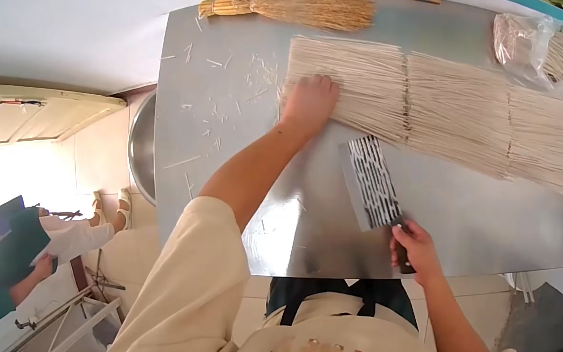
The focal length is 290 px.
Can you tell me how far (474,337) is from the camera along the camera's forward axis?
35.4 centimetres

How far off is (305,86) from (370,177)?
23.0 centimetres

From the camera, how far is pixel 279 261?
2.189 ft

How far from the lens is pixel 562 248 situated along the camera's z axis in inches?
32.66

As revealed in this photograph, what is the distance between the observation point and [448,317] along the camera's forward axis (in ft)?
1.286

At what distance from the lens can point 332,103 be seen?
537 mm

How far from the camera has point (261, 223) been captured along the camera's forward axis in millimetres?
673

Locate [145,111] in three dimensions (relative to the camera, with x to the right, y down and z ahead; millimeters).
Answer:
(-722, -340, 1382)

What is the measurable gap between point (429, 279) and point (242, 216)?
0.356m

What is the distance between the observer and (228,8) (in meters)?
0.614

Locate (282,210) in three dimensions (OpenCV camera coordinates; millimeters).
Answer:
(2, 79, 665)

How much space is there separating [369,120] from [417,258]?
29.6 cm

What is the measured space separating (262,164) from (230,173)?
5.7cm

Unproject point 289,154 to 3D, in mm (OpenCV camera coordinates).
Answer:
(12, -35, 478)

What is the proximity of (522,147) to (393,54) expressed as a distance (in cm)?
38.1

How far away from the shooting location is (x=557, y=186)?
0.504m

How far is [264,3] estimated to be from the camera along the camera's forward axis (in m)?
0.589
